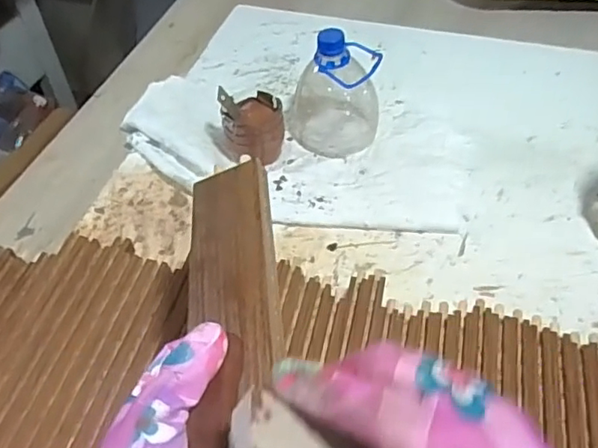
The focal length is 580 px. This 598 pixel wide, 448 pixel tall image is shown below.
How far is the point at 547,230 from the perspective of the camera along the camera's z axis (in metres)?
0.604

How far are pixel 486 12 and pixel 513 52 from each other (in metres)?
0.142

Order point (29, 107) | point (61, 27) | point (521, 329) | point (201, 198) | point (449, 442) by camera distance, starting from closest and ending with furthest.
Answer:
point (449, 442) → point (201, 198) → point (521, 329) → point (29, 107) → point (61, 27)

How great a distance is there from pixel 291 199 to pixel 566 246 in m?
0.289

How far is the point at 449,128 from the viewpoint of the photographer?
2.332ft

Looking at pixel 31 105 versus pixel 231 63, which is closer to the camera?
pixel 231 63

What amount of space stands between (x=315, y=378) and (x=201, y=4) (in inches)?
33.59

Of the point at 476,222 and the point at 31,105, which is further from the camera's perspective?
the point at 31,105

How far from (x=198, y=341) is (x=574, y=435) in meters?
0.295

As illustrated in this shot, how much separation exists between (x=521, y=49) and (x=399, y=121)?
240mm

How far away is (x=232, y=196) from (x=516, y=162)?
422 millimetres

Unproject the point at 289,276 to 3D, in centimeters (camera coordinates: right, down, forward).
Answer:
(-0.8, 4.7, 51.6)

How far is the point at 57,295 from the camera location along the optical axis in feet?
1.665

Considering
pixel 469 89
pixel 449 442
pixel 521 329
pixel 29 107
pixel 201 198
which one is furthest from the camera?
pixel 29 107

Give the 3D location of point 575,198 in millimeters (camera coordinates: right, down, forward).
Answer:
(303, -28, 632)

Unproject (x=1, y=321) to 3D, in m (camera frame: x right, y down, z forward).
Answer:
(-0.254, 0.084, 0.493)

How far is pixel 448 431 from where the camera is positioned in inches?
8.03

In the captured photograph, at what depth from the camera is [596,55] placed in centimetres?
78.1

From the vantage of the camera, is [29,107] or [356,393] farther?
[29,107]

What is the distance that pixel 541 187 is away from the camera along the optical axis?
64.3cm

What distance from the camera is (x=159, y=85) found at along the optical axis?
2.604ft

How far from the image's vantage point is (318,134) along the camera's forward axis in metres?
0.684

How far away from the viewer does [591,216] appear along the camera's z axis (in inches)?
24.00
